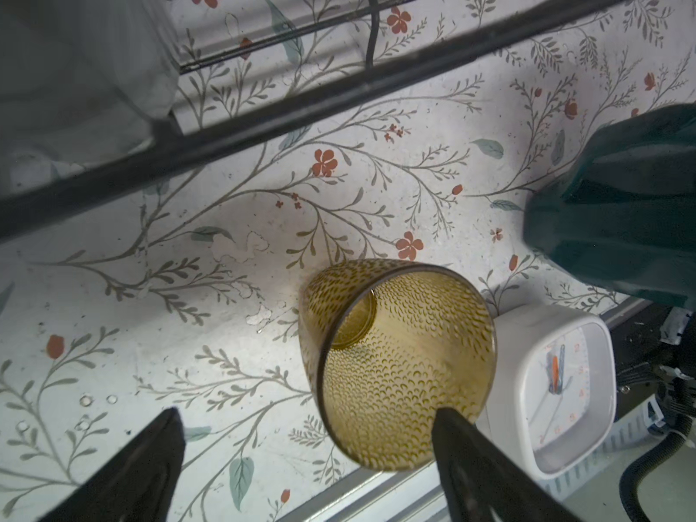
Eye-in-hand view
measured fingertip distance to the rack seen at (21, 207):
15.9 cm.
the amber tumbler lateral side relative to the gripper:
Right.
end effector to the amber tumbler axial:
4.4 cm.
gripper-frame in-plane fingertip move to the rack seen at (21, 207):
Left 13.6 cm and up 4.7 cm.
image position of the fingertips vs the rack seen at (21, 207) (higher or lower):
Lower.
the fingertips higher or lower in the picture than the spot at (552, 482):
Higher.
